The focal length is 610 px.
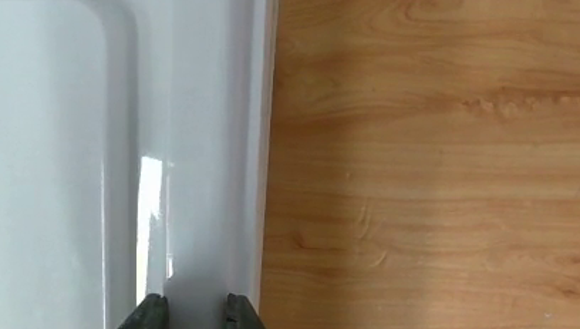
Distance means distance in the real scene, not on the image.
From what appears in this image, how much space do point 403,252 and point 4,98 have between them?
0.202 m

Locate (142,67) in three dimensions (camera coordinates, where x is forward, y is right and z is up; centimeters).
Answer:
(14.2, -3.4, 2.2)

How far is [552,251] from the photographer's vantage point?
0.286 m

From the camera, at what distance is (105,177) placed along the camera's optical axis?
146 mm

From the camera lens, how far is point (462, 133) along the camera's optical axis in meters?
0.287

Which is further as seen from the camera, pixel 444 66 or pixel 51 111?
pixel 444 66

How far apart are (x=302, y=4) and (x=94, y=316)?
0.618 feet

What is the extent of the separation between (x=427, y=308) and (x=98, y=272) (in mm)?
190

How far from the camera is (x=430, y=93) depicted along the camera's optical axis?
0.287 m

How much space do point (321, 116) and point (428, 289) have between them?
0.096 metres

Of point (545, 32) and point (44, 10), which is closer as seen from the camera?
point (44, 10)

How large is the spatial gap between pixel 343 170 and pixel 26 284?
174 mm

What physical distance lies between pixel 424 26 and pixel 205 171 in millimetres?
177

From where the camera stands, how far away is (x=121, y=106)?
143mm

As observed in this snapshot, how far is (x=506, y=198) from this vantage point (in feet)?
0.940

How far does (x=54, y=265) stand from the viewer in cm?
14.9

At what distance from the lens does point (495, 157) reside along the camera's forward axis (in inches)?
11.26

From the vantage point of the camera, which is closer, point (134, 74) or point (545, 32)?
point (134, 74)

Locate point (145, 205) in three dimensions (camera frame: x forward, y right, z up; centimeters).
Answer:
(14.5, -3.5, -1.0)

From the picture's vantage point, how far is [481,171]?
287 millimetres

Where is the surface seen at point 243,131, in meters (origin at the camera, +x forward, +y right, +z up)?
(0.141, -0.011, 0.007)
